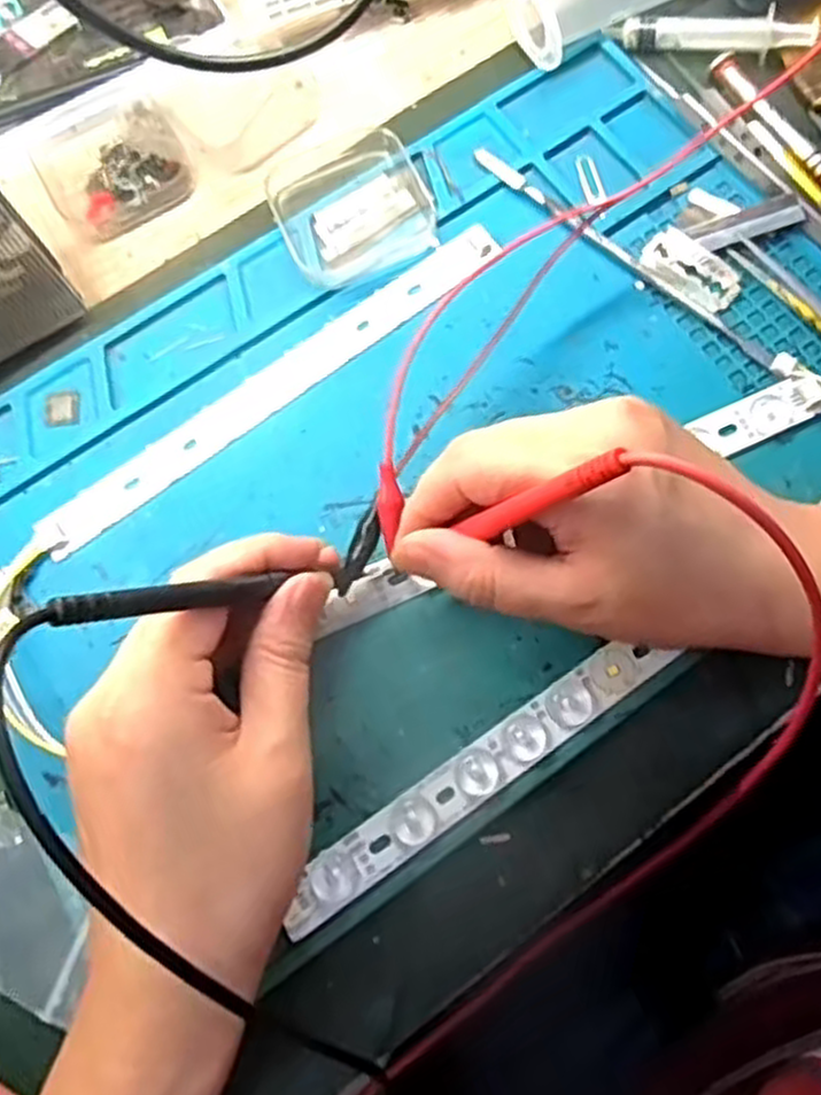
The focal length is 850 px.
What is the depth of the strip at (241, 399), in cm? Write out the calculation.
Edge pixels: (36, 551), (489, 238)
Real size ~ 22.7 cm
Apparent size = sqrt((489 - 36)**2 + (551 - 238)**2) = 551 px
Distance = focal length * real size / apparent size = 850 * 22.7 / 551 = 35.0 cm
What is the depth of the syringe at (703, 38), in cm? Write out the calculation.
Edge pixels: (613, 35), (819, 35)
Real size ~ 9.4 cm
Apparent size = 819 - 613 = 206 px
Distance = focal length * real size / apparent size = 850 * 9.4 / 206 = 38.8 cm
